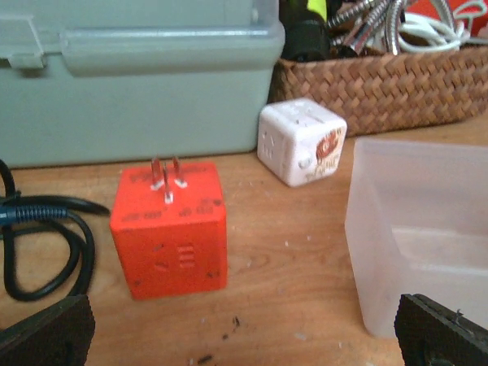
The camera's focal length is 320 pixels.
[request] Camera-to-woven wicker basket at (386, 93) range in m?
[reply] 0.325 metres
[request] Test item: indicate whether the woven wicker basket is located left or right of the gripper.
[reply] Right
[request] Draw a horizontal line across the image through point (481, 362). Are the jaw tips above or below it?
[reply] Above
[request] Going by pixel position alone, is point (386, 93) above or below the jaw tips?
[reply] Above
